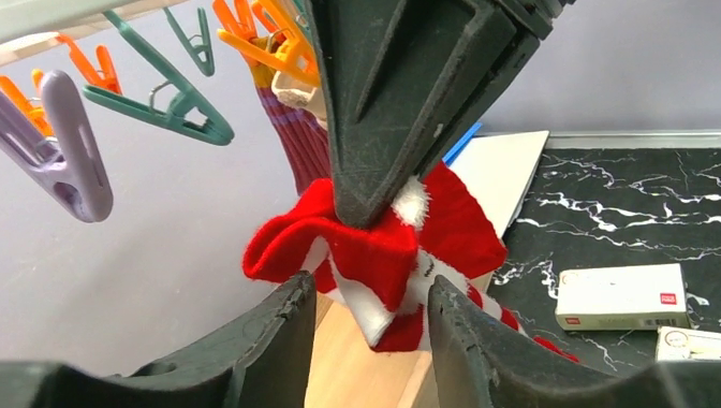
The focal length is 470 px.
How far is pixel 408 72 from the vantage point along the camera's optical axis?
13.1 cm

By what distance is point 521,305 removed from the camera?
1.687 feet

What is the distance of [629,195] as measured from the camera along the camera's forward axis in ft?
1.803

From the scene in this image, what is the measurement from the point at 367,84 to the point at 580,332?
0.424 meters

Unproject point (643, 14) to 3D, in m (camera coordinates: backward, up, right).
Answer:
(-0.543, 0.225, 0.336)

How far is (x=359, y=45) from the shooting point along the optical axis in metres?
0.138

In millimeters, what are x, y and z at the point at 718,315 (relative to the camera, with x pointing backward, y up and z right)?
(-403, -101, 328)

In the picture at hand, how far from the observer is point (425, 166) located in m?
0.145

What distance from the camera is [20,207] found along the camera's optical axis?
544mm

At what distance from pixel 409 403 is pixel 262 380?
400mm

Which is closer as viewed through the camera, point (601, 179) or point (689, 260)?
point (689, 260)

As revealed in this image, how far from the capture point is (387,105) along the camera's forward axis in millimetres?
137

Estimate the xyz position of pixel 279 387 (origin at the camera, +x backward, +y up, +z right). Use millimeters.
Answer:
(-90, -36, -16)

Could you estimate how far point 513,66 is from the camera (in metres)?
0.141

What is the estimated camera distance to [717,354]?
0.351 m

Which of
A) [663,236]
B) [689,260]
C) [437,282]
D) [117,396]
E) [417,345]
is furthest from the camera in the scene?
[663,236]

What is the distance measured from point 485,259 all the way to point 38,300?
52.3cm

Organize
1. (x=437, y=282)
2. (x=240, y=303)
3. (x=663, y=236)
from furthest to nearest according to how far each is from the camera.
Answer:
(x=240, y=303) > (x=663, y=236) > (x=437, y=282)

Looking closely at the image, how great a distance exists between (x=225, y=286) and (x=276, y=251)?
61.3 centimetres

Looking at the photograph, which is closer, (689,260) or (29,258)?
(689,260)

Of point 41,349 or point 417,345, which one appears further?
point 41,349

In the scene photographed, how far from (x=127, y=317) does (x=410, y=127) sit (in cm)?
61.6

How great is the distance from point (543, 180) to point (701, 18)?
0.253 m
